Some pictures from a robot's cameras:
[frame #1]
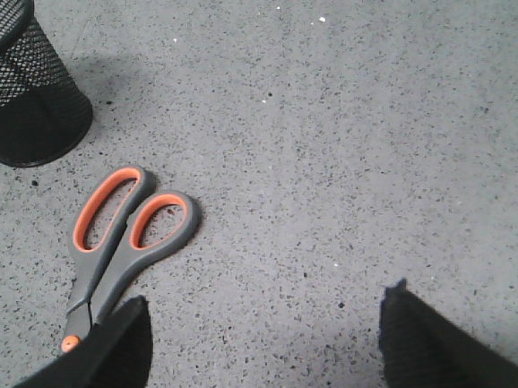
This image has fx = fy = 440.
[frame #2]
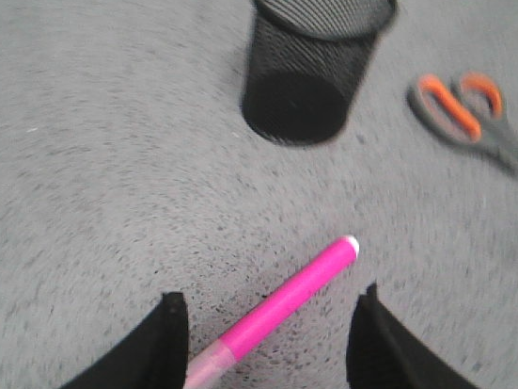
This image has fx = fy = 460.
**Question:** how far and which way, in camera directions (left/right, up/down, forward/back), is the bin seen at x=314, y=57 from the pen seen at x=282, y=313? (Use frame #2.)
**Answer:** right 1.8 centimeters, then up 14.0 centimeters, then forward 1.4 centimeters

